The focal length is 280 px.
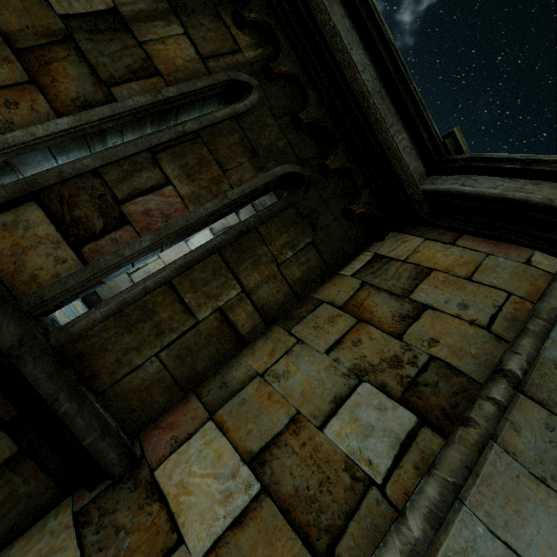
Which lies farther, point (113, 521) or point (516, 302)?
point (516, 302)

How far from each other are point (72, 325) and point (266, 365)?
1.37 metres

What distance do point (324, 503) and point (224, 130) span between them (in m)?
2.82

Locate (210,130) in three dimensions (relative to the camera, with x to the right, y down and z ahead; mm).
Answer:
(-604, -1312, 2463)

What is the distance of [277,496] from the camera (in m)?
1.49

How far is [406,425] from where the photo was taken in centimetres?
161

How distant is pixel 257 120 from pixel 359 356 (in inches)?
91.6

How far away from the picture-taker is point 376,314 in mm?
2289

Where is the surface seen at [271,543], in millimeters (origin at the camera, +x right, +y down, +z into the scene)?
(-36, 1281, 1346)

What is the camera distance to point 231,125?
2.55 m

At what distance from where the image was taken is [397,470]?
4.81 feet

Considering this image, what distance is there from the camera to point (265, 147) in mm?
2682

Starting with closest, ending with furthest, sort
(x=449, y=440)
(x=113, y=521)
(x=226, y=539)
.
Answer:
(x=449, y=440), (x=226, y=539), (x=113, y=521)

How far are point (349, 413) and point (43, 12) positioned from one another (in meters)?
3.51

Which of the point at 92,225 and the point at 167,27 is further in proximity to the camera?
the point at 167,27

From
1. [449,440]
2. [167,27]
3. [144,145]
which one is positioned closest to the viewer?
[449,440]

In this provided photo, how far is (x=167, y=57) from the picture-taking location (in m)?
2.37

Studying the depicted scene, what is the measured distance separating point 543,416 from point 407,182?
7.92 ft

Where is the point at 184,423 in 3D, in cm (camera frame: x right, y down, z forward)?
(-66, 101, 194)

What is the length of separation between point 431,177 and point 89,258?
380cm

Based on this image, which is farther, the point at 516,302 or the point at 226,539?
the point at 516,302

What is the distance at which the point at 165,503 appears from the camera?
158cm

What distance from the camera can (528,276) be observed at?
2248 millimetres
